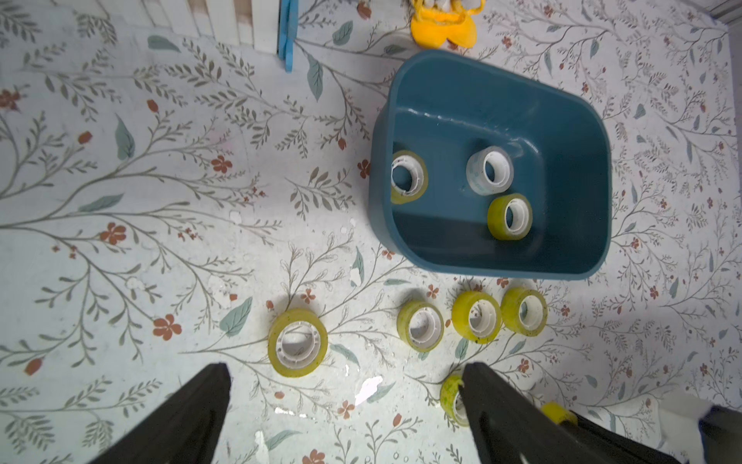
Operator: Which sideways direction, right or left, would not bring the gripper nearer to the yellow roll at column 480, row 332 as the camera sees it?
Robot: Left.
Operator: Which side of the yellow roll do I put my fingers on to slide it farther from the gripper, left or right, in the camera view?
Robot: Left.
